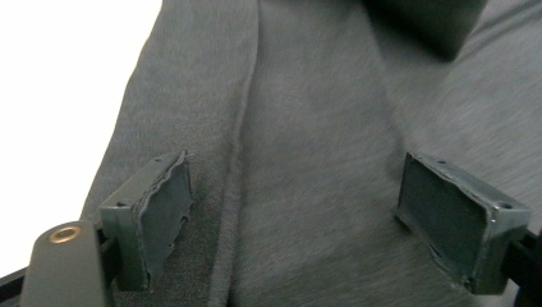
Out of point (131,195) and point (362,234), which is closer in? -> Point (131,195)
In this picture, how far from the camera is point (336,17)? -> 179mm
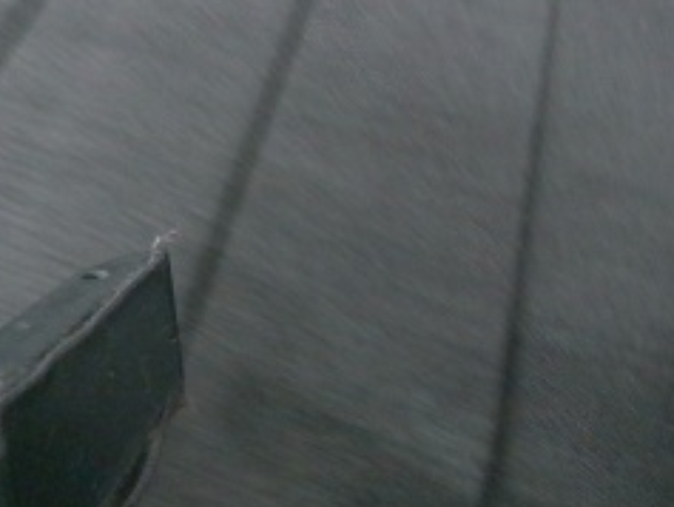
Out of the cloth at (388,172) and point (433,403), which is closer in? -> Point (433,403)
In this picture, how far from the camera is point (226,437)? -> 100mm
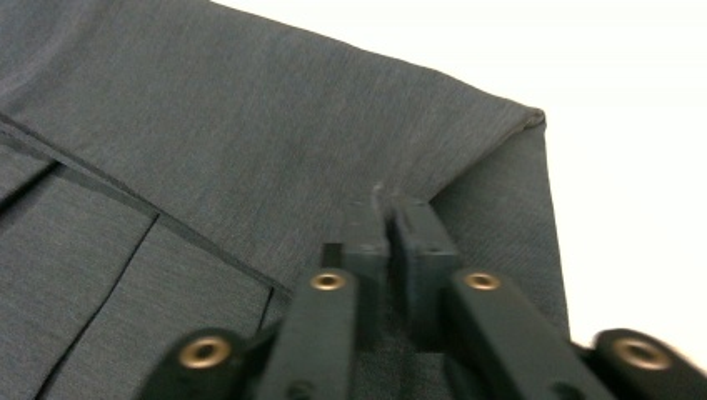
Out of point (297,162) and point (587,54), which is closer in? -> Point (297,162)
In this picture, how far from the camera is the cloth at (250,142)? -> 171mm
